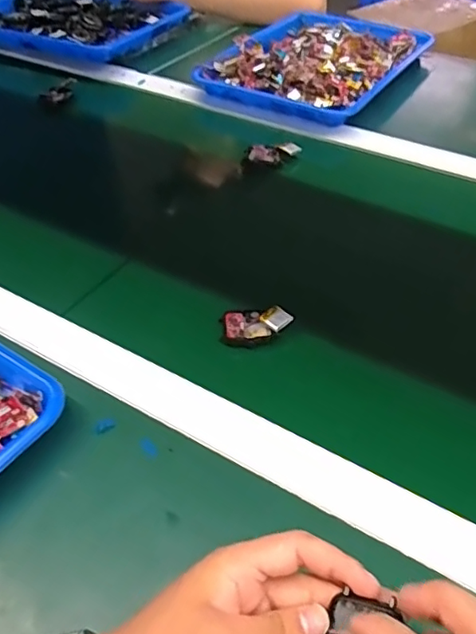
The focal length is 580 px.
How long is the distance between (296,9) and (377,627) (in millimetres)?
950

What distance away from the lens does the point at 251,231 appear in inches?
52.64

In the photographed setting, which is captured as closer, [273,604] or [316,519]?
[273,604]

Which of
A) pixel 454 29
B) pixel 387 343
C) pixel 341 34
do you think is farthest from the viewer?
pixel 454 29

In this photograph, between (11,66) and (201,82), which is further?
(11,66)

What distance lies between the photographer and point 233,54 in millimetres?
790

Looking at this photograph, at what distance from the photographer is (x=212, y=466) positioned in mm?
396

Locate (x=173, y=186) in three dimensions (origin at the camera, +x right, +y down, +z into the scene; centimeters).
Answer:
(-15.0, -30.5, 137.1)

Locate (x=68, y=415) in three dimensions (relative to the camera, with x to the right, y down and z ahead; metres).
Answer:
(-0.125, 0.073, 0.429)

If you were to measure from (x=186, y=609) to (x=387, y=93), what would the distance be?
29.30 inches

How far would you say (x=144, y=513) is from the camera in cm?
38.2

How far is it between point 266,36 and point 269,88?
0.167m

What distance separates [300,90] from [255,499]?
551 mm

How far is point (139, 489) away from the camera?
1.292 feet

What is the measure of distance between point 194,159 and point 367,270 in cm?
46.6

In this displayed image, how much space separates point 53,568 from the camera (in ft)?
1.184

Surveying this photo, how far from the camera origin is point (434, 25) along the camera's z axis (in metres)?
2.051

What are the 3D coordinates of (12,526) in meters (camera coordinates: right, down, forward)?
(-0.149, 0.139, 0.382)

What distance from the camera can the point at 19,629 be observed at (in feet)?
1.098

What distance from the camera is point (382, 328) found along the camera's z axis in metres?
1.283

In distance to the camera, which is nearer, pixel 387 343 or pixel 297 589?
pixel 297 589

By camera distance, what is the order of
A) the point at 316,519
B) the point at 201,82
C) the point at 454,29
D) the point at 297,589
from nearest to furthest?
1. the point at 297,589
2. the point at 316,519
3. the point at 201,82
4. the point at 454,29

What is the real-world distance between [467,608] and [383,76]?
27.41 inches
